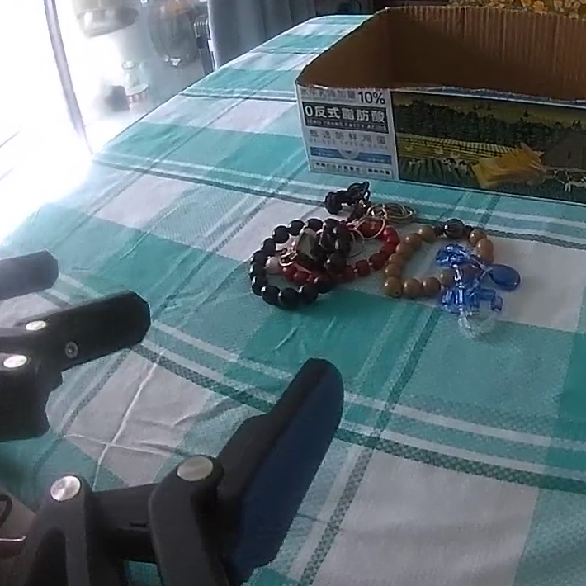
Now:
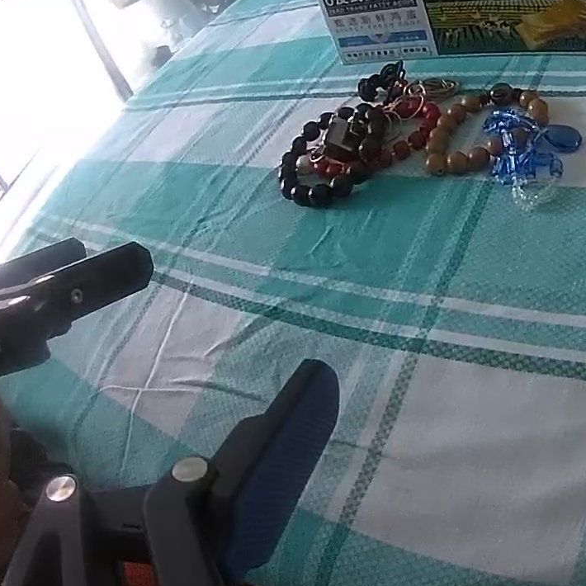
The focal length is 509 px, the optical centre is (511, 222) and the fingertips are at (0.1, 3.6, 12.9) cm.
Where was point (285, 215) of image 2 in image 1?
[253, 309]
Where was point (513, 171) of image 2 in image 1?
[461, 303]
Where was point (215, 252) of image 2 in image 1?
[184, 330]
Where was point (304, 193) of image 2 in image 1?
[273, 293]
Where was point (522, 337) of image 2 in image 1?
[460, 444]
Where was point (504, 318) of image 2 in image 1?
[446, 427]
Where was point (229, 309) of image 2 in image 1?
[198, 387]
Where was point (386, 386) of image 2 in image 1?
[344, 473]
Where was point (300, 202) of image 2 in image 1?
[268, 300]
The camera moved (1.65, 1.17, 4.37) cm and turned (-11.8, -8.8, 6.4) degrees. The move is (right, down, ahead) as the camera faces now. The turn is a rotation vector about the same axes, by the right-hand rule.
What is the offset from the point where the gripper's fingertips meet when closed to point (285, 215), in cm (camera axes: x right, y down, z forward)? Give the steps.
Match in image 1: (253, 309)
Lens distortion: too large to triangulate
Depth ≈ 26.5 cm
Right of the camera ≈ -12.7 cm
Down from the camera ≈ -0.4 cm
From the fingertips = (right, down, depth) - fingertips = (-12.7, -0.4, 26.5) - (0.1, 3.6, 12.9) = (-12.8, -4.0, 13.6) cm
Between the fingers? no
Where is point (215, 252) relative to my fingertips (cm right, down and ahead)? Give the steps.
Match in image 1: (184, 330)
Lens distortion: too large to triangulate
Depth ≈ 25.4 cm
Right of the camera ≈ -16.9 cm
Down from the camera ≈ 1.7 cm
From the fingertips = (right, down, depth) - fingertips = (-16.9, 1.7, 25.4) - (0.1, 3.6, 12.9) = (-17.0, -1.9, 12.5) cm
Between the fingers? no
